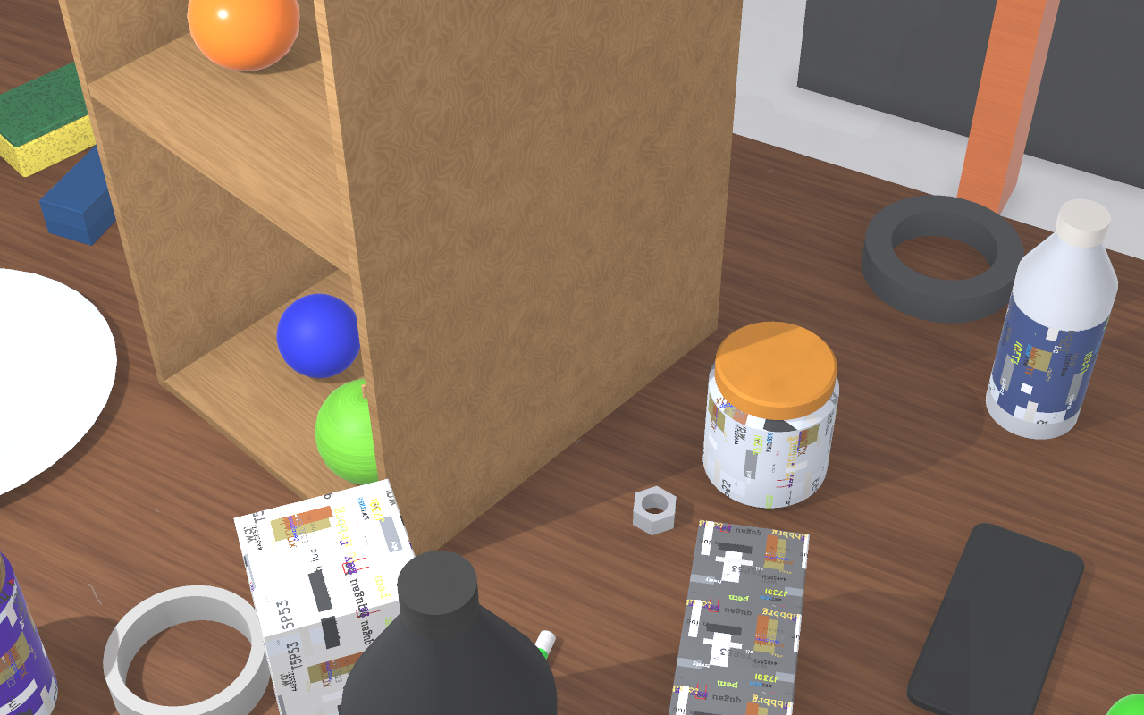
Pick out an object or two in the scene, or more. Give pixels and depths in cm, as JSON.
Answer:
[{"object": "bottle", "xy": [1054, 326], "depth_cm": 101.2}, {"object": "nut", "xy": [658, 501], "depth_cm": 103.7}]

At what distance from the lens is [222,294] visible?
1.113m

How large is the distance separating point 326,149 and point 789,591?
1.133ft

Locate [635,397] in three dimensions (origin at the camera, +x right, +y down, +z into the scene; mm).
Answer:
(43, 27, 1111)

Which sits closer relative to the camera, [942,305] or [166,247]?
[166,247]

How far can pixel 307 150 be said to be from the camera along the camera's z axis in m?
0.897

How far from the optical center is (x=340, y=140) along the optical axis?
0.768m

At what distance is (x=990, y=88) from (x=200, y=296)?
66.43 inches

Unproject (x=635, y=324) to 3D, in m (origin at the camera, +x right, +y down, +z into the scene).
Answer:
(0.041, -0.021, 1.065)

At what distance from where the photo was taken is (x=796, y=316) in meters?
1.166

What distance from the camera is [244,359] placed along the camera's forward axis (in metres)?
1.127

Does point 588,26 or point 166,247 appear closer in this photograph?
point 588,26

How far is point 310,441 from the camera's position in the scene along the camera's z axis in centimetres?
107.3

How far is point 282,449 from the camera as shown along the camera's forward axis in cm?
106.9

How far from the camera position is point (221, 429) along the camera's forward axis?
108.5cm

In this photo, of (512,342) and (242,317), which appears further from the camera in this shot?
(242,317)

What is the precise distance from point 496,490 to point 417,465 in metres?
0.095

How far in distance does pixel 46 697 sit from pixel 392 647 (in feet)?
1.230
